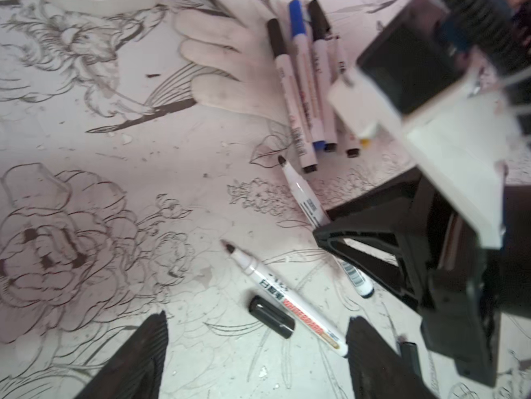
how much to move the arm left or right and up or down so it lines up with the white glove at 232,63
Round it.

2 cm to the left, 6 cm up

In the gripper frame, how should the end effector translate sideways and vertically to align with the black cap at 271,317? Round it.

1 cm to the right, 8 cm down

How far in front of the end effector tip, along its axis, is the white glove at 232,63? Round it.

18 cm

